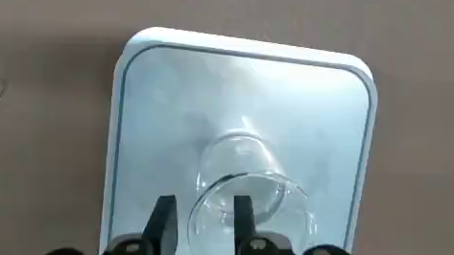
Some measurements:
The axial distance from the jaws to the measuring cup seen at [215, 226] is 1.5 in.
In the gripper's frame, the measuring cup seen at [215, 226]'s up/down displacement from the approach line is 1.1 in down.
